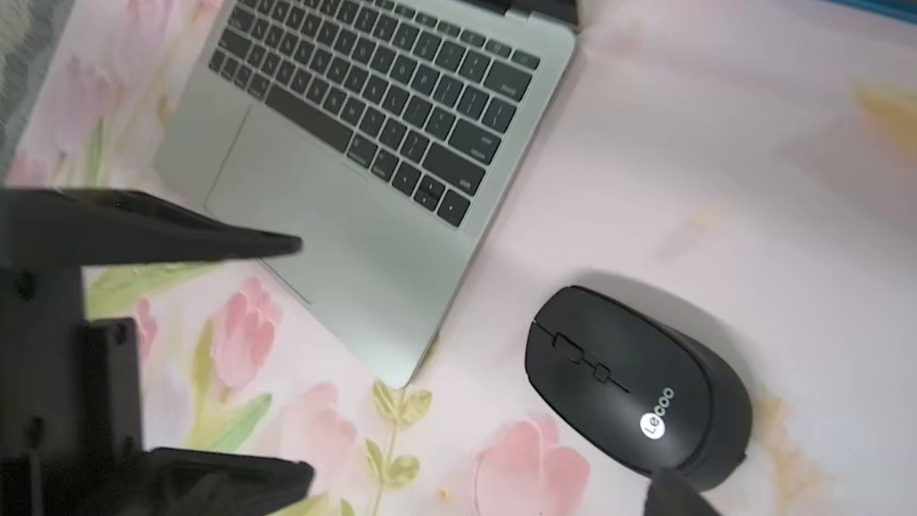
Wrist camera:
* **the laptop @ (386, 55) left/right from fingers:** 1.4 in to the left
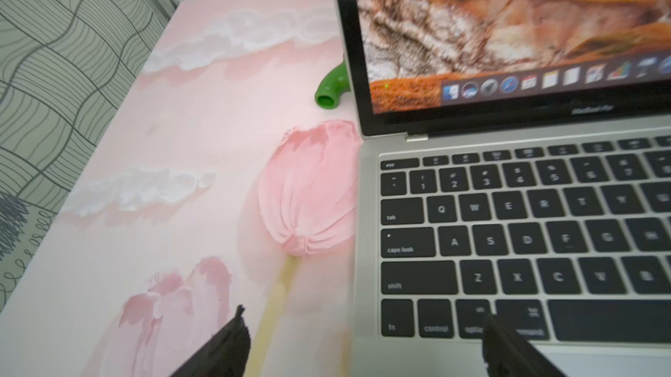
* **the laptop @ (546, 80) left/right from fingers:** 4.3 in to the right
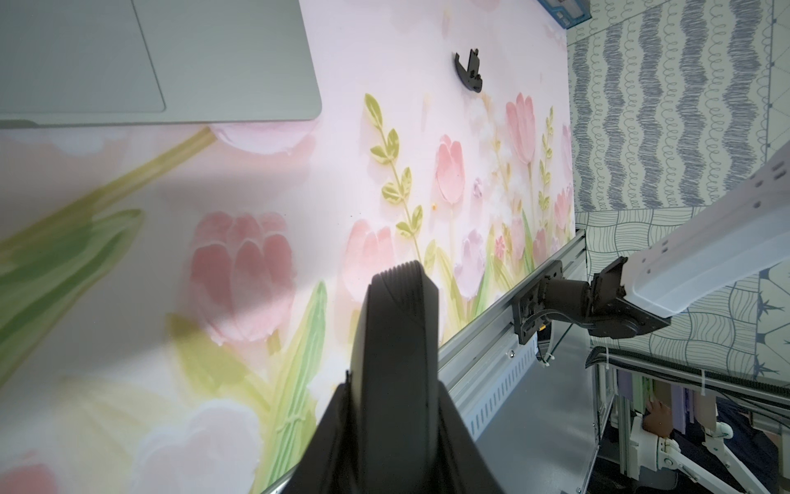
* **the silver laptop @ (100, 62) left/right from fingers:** 4.8 in to the left
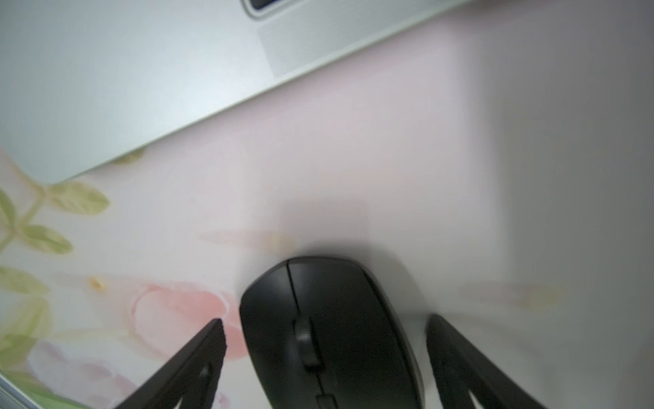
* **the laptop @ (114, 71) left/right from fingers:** 2.4 in to the left
